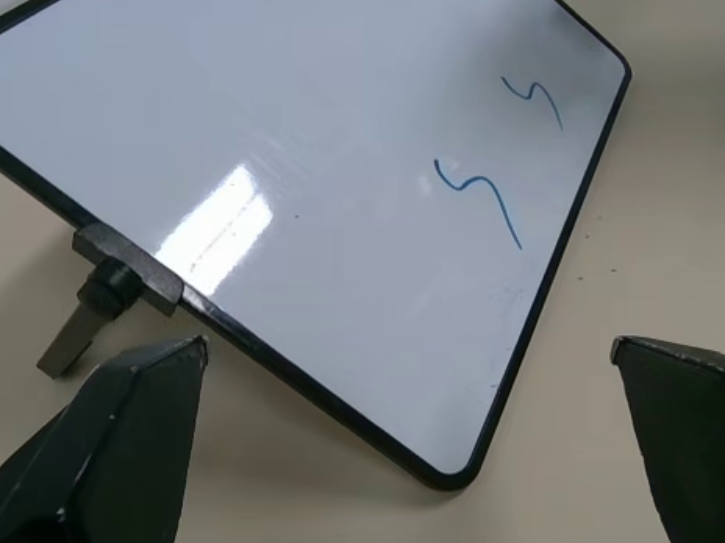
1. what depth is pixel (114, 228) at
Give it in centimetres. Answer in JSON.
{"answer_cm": 16.8}
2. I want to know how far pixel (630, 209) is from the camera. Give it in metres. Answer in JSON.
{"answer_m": 0.270}
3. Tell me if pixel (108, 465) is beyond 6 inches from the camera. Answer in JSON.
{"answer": false}
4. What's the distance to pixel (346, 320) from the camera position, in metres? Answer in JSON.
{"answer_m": 0.191}
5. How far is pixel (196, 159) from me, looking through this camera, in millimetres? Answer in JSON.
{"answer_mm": 190}
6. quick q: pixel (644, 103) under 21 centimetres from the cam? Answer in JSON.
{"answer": false}
